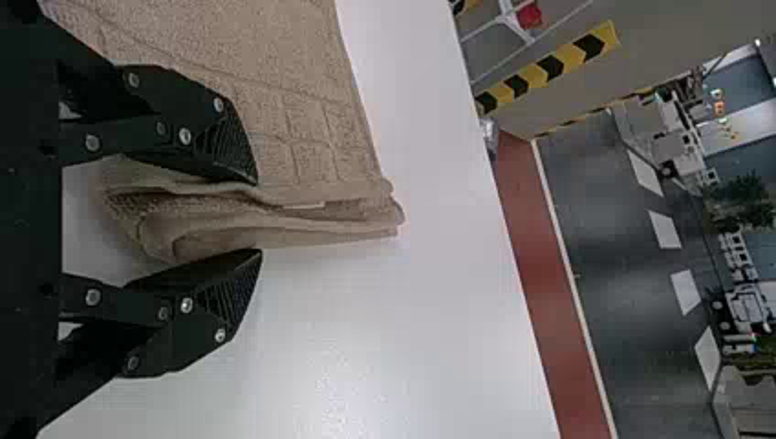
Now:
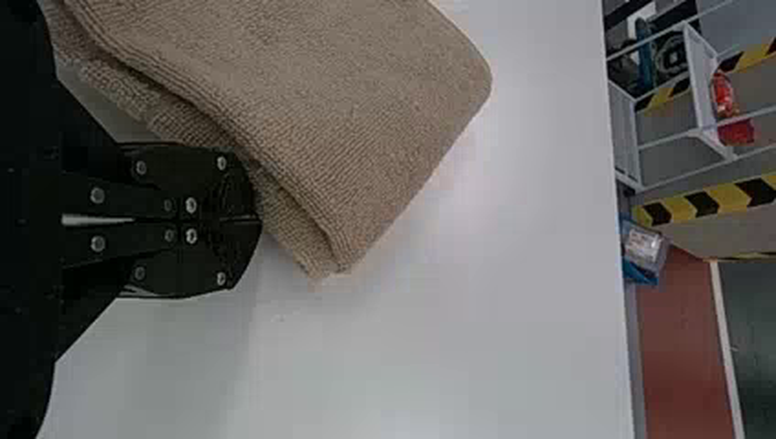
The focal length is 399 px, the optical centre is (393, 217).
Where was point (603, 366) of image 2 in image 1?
[454, 92]
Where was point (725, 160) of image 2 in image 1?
[526, 43]
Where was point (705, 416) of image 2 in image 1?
[545, 259]
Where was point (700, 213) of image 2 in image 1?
[516, 94]
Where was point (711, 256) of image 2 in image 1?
[530, 136]
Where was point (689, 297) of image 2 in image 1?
[521, 172]
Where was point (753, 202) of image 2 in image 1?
[549, 76]
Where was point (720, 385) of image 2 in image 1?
[551, 234]
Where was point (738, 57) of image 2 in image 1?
out of view
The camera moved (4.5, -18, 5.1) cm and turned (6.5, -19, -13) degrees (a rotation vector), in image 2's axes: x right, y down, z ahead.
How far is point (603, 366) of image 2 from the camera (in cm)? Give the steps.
In image 1: (454, 92)
Lens distortion: small
Without the rotation = (454, 92) rotated by (-6.5, 19, 13) degrees = (623, 162)
Disparity in y = 162 - 366 = -204 px
Pixels from centre = 162 - 217 = -55 px
Depth = (focal length * move down - pixels from centre * move ahead) / disparity = (399 * (-18) - (-55) * 5.1) / (-204) = (-7182 - (-280.5)) / (-204) = -6901.5 / (-204) = 33.8 cm
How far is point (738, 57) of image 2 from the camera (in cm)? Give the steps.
In image 1: out of view, so can't triangulate
Depth: about 178.2 cm
